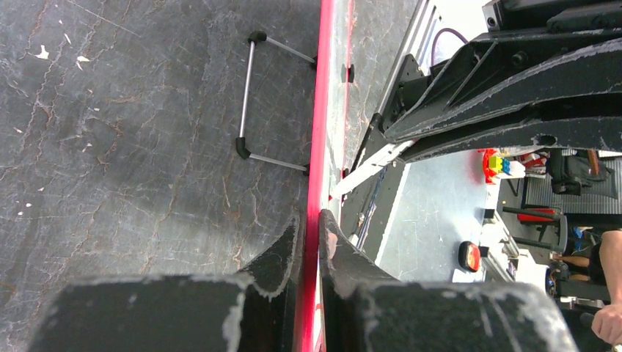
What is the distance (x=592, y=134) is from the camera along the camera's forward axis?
5.74 inches

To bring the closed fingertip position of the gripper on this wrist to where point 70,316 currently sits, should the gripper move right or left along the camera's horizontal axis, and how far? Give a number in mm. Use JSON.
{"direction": "left", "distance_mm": 25}

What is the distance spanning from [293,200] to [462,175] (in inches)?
21.19

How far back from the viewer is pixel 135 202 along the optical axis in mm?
285

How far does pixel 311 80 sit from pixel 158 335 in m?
0.441

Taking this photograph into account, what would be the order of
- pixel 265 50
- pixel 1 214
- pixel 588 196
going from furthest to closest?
pixel 588 196 > pixel 265 50 > pixel 1 214

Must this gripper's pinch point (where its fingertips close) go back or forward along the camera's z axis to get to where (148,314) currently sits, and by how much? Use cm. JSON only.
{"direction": "back", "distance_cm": 11.5}

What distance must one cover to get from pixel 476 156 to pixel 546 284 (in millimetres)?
449

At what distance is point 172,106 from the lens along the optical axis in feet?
1.025

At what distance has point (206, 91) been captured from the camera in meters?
0.338

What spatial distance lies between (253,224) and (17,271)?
0.658 feet

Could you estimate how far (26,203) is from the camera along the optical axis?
0.770 feet

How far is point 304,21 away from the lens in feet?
1.453

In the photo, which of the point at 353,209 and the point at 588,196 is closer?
the point at 353,209

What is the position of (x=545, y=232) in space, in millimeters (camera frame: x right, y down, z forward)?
(2810, 684, 3848)

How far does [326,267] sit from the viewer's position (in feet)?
0.276

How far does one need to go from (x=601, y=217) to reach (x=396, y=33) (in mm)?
4142

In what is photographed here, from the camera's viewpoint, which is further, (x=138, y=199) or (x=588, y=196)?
(x=588, y=196)

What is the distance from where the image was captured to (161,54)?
30.8 centimetres

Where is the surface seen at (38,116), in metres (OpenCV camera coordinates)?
(-0.214, -0.047, 0.242)

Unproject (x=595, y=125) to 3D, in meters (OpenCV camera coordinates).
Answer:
(0.126, -0.023, 0.142)

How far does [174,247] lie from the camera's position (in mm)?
305

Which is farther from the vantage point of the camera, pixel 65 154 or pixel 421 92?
pixel 421 92

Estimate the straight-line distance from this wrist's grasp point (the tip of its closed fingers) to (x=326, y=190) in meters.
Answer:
0.018

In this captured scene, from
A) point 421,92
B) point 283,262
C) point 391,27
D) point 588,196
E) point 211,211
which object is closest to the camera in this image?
point 283,262

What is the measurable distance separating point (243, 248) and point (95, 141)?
178 mm

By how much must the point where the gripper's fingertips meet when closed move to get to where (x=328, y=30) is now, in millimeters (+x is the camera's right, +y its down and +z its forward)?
(8, -89, 3)
